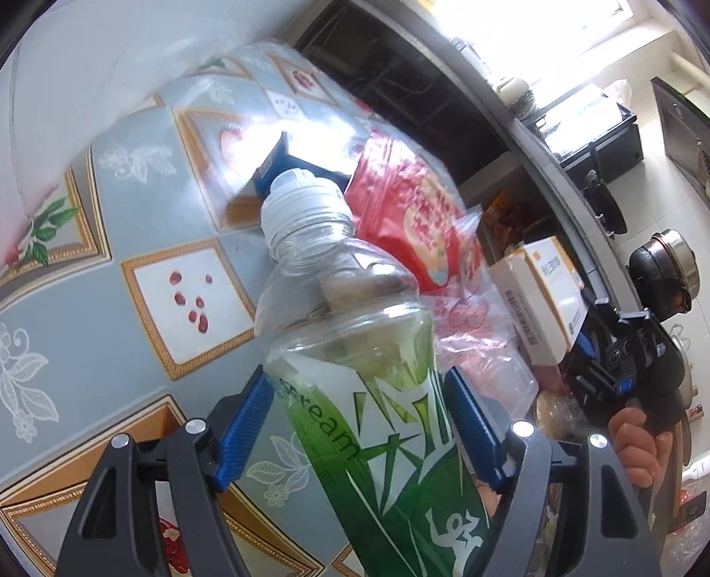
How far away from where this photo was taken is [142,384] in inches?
3.92

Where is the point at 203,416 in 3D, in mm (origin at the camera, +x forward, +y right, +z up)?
(115, -75, -62)

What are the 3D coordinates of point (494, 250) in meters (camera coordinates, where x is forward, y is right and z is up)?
(1.030, 0.556, 0.156)

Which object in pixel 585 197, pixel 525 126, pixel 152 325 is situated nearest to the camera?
pixel 152 325

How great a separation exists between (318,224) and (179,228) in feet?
0.34

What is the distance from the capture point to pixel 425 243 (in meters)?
0.20

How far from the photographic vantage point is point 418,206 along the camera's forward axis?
0.21 meters

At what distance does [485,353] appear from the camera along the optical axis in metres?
0.21

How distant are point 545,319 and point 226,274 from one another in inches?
7.72

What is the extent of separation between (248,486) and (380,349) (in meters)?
0.11

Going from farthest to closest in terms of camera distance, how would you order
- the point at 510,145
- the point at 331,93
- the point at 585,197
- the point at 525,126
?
the point at 525,126
the point at 510,145
the point at 585,197
the point at 331,93

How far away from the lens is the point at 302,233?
9.9 centimetres

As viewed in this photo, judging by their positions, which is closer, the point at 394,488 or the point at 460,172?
the point at 394,488

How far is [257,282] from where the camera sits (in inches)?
6.90

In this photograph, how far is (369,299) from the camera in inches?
3.47

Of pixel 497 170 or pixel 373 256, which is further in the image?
pixel 497 170

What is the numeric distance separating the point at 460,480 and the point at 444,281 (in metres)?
0.15

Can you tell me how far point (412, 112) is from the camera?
1.26 metres

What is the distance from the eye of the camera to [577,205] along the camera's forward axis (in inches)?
26.26

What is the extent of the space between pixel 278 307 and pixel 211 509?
0.219 feet

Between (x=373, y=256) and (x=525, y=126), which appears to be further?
(x=525, y=126)

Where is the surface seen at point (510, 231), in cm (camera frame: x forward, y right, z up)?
(111.5, 69.3, 26.0)

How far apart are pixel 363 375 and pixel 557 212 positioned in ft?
3.30
